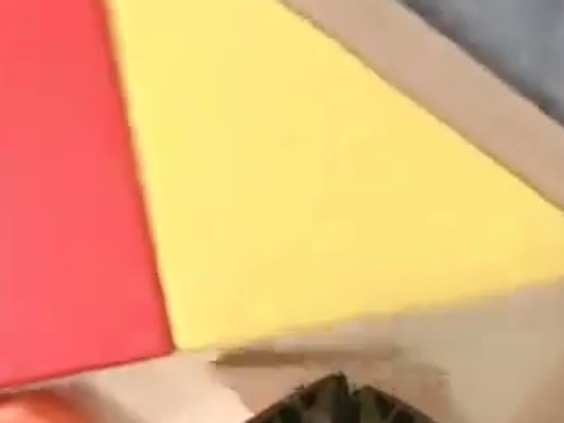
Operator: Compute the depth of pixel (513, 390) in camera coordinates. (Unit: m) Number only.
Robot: 0.122
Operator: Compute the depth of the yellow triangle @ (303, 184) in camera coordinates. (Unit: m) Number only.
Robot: 0.118
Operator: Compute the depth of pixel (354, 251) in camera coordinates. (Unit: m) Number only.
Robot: 0.118
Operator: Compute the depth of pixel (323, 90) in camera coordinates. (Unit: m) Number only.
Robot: 0.117
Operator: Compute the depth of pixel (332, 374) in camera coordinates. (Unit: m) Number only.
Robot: 0.125
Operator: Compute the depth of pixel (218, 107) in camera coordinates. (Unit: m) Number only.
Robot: 0.117
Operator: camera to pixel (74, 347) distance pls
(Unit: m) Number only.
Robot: 0.120
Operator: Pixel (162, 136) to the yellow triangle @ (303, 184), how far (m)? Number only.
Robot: 0.020
